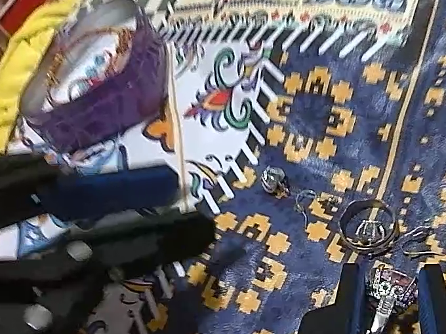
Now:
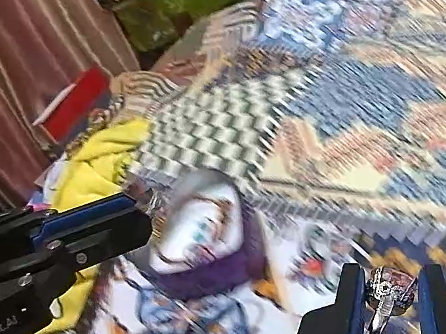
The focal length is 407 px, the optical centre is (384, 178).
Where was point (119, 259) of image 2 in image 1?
[21, 120]
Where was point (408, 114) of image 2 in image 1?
out of view
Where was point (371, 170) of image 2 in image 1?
out of view
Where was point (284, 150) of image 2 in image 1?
out of view
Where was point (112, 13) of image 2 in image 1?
out of view
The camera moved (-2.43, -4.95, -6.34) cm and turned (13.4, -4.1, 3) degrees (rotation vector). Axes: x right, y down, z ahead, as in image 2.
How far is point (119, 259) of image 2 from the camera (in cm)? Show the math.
Same point in image 1: (21, 120)
Lens distortion: too large to triangulate
Estimated depth ≈ 29.6 cm
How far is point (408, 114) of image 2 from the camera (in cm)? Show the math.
Same point in image 1: out of view, so can't triangulate
Estimated depth ≈ 30.4 cm
